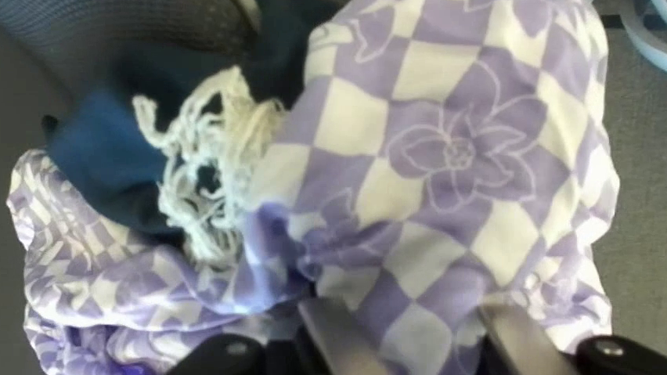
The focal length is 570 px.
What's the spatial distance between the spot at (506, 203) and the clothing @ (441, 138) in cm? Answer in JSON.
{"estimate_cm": 2.2}

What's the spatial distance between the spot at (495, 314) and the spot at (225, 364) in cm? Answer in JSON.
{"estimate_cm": 5.8}

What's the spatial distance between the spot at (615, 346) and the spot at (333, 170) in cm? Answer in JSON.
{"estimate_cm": 7.2}

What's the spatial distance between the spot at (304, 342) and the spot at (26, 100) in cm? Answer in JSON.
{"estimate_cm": 45.8}

